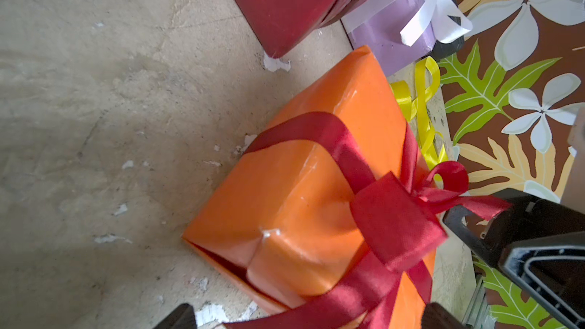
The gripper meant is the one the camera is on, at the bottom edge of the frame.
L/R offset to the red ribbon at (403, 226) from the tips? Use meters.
right: 0.035 meters
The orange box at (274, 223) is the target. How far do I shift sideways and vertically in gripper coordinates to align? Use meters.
left: 0.013 meters and up: 0.037 meters
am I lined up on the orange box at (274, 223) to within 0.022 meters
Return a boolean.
false
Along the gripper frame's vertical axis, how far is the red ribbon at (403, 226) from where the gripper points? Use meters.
up: 0.030 meters
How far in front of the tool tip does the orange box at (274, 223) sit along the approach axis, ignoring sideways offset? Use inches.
roughly 0.3 inches
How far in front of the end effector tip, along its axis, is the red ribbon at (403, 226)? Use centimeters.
roughly 1.5 centimeters
